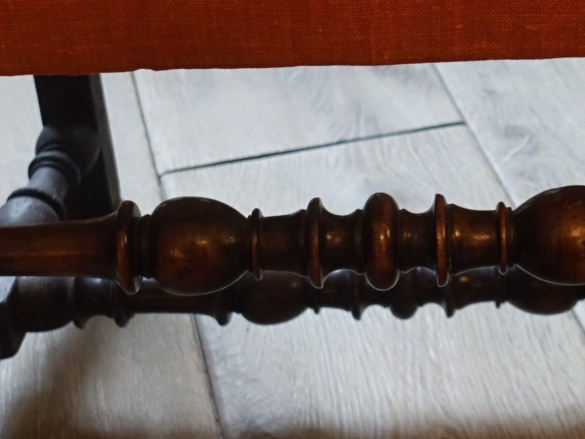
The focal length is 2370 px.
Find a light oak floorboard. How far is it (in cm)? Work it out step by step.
Pixel: (283, 108)
Opposite edges: (148, 119), (446, 98)
Size in the image = sqrt((446 - 148)^2 + (119 - 98)^2) = 299 px
Real size ≈ 21.0 cm
Depth = focal length * real size / size in the image = 2370 * 21.0 / 299 = 166.5 cm
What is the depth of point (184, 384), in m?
1.375
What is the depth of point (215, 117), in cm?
166.1
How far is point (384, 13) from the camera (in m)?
1.013
